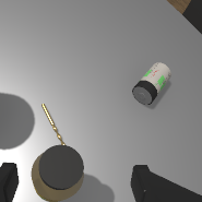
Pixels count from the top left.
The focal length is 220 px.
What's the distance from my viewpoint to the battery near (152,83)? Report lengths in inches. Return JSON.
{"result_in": 11.7}

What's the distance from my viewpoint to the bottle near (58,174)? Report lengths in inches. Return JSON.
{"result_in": 5.4}

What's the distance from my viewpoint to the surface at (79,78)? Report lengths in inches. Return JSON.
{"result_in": 12.2}

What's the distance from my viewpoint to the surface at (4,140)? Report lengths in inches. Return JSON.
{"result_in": 9.6}

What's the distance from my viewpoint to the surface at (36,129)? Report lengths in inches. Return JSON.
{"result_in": 10.3}

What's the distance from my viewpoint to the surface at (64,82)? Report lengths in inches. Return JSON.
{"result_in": 11.9}

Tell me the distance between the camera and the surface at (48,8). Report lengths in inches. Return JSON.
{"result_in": 14.4}

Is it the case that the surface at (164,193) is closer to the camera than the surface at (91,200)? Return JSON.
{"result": true}

